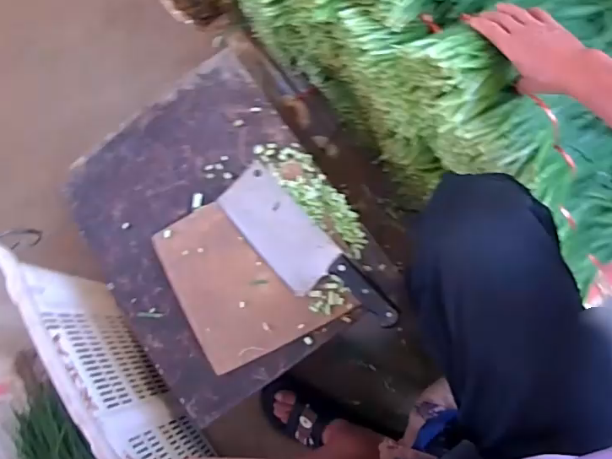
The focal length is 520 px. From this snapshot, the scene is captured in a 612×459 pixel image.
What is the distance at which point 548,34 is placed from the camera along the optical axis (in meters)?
0.520

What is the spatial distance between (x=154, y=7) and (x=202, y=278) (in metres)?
0.713

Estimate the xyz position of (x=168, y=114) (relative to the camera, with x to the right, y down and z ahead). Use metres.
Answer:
(-0.219, -0.169, 0.777)

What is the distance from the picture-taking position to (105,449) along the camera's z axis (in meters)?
0.657

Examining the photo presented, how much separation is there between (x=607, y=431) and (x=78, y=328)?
77.7 centimetres

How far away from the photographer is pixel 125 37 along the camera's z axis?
117.2 cm

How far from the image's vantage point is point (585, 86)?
0.460 meters

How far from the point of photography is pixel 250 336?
2.283 feet

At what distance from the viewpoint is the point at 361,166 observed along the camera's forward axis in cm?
97.1

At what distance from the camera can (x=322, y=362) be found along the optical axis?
3.066 feet

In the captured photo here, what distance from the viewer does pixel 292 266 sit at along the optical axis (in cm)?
68.2

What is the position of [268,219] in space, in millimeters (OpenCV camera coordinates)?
(-50, -13, 698)

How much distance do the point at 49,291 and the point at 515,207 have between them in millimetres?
731

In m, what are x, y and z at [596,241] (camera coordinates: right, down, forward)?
(0.478, 0.037, 0.772)

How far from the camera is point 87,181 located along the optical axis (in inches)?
31.19
